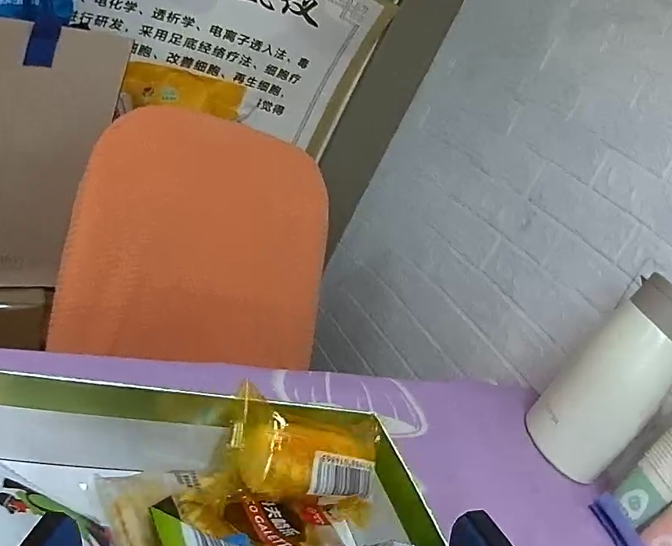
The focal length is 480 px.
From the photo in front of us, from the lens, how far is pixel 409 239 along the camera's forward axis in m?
0.949

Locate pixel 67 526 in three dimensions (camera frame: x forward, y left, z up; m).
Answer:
(0.083, 0.059, -0.054)

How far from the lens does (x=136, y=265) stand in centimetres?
54.7

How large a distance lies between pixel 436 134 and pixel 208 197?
21.14 inches

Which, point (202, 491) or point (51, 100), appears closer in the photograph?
point (202, 491)

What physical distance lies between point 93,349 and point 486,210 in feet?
2.142

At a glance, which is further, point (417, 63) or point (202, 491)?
point (417, 63)

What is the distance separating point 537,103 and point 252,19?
509 millimetres

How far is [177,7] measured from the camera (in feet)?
2.367

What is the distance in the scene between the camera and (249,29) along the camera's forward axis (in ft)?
2.609

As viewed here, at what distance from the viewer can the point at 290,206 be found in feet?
2.150

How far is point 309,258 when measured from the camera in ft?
2.254

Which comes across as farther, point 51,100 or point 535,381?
point 535,381

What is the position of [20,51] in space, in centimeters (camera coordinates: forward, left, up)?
(45.6, 36.3, 30.2)

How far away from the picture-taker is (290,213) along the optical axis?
0.657 metres

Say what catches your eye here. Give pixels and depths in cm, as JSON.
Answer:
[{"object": "green-rimmed box", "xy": [138, 396], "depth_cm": 22.3}]

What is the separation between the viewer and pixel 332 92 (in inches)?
37.29

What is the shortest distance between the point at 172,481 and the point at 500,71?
0.869 metres
